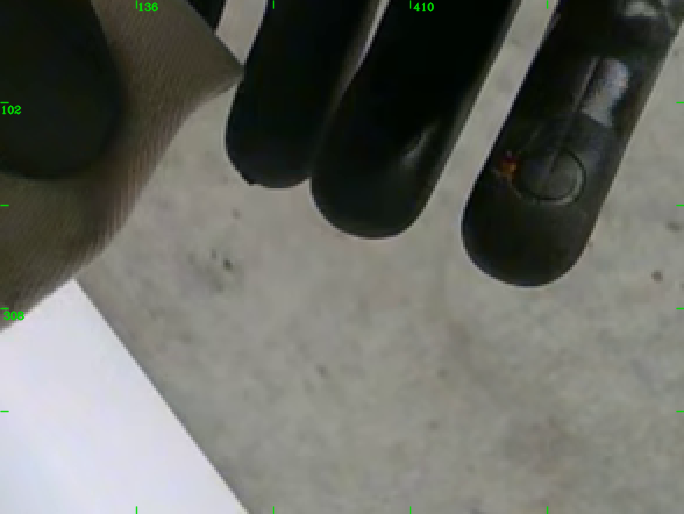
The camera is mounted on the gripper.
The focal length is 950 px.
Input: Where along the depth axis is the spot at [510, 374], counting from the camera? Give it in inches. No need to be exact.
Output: 21
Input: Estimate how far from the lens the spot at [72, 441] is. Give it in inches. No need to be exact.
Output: 16
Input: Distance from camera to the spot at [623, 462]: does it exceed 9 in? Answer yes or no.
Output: Yes
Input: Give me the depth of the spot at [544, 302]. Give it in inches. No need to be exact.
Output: 21
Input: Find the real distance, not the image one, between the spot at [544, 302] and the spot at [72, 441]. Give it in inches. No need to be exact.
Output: 11
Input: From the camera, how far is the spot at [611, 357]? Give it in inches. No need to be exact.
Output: 21
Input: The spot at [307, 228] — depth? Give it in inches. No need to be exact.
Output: 21
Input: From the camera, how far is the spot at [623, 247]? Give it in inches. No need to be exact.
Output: 21
